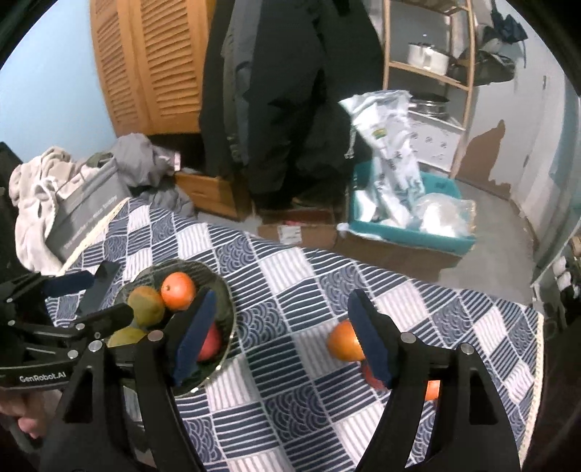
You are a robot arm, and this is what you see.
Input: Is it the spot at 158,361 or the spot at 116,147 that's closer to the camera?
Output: The spot at 158,361.
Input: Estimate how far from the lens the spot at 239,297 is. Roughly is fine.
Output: 35 centimeters.
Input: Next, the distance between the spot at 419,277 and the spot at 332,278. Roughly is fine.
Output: 38 centimeters.
